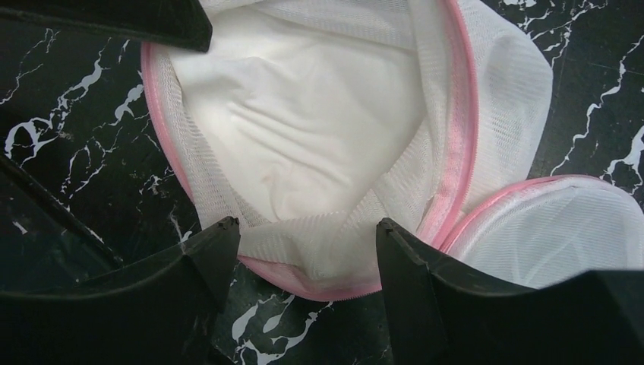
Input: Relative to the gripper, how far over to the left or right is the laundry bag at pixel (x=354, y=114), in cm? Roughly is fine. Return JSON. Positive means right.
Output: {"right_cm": 3}
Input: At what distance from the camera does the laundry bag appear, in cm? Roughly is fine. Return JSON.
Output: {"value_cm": 18}
